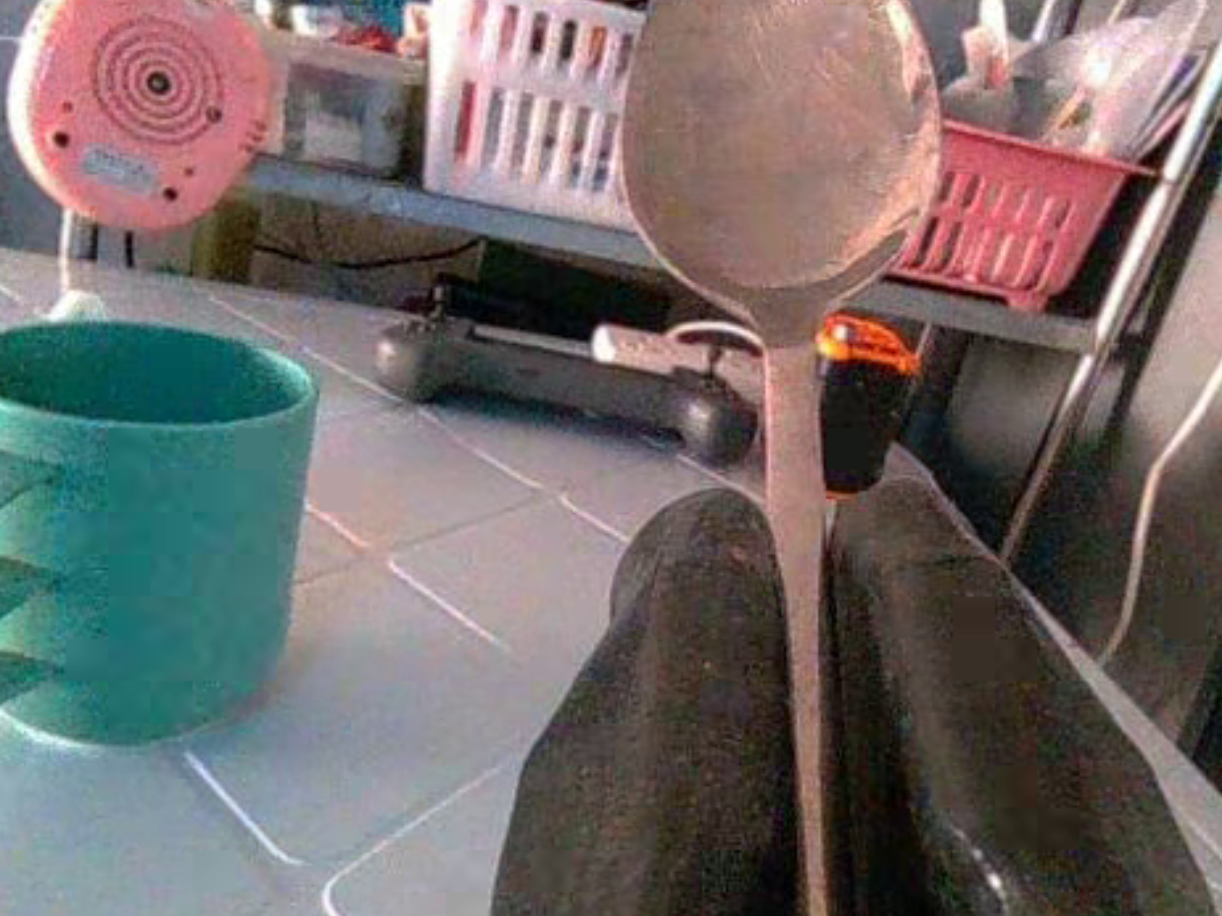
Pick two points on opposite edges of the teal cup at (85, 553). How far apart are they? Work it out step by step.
Physical size ≈ 10.9 cm
Endpoints: (62, 735), (115, 322)
Size in the image = √((115 - 62)² + (735 - 322)²) = 416 px
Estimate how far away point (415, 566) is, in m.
0.397
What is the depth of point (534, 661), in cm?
35.3
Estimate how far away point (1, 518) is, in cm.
23.4
